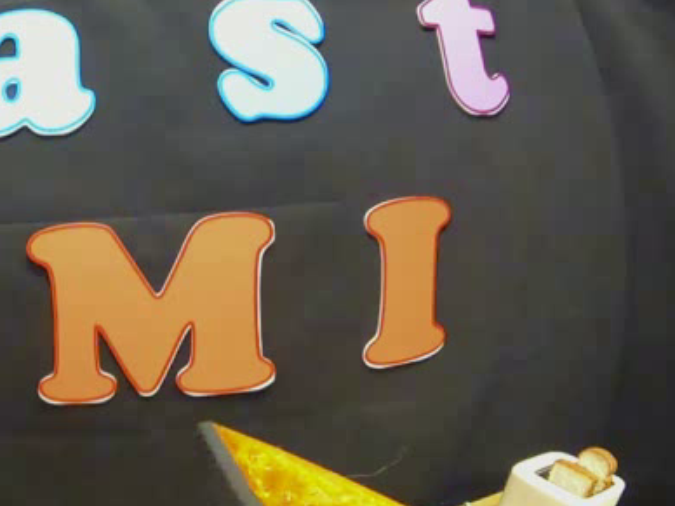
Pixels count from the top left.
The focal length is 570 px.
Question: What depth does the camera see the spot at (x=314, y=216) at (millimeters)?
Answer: 816

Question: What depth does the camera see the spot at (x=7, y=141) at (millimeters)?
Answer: 663

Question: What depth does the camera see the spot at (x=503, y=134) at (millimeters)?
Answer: 942

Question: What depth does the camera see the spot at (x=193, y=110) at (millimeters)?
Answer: 751

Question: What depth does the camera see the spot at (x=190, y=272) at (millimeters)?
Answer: 754

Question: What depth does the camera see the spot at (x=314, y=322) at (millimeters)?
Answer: 826

